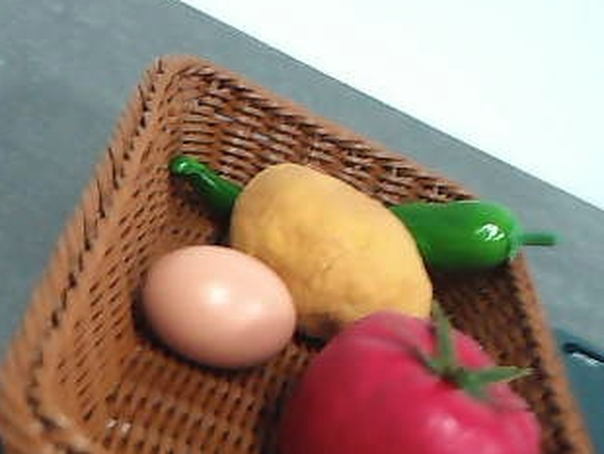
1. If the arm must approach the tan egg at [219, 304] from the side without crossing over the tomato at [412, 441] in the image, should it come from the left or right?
Left.
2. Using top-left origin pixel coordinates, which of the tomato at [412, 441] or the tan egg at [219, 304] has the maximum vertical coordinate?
The tomato.
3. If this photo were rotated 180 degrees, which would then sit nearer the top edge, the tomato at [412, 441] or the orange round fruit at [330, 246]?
The tomato.
